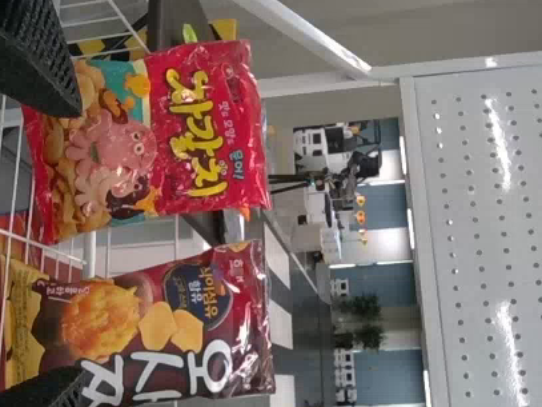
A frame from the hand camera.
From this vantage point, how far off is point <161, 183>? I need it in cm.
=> 51.2 cm
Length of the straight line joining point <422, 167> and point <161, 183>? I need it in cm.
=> 25.5 cm
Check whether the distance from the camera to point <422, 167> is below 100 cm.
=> yes
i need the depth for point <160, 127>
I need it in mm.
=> 509 mm
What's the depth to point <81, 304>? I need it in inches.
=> 17.1 in
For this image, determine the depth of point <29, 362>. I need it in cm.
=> 42.2 cm
